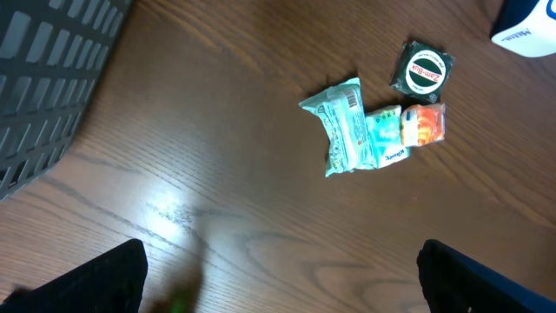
What is the depth value of pixel 413,132 (cm)?
Its depth is about 36.3 cm.

What distance separates pixel 427,279 from the camera (cm)?
9.1 cm.

Which of these is closer to the viewer: pixel 528,196 or pixel 179,287?
Pixel 179,287 is nearer.

How much distance separates the camera from pixel 48,210 (cm)?
It's 34.1 cm away.

